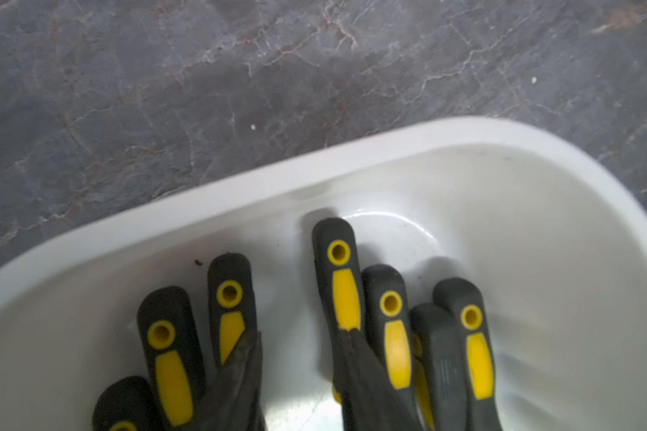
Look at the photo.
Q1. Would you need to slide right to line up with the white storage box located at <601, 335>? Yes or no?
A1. yes

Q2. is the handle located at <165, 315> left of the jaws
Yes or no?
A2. yes

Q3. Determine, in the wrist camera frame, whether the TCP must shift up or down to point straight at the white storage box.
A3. up

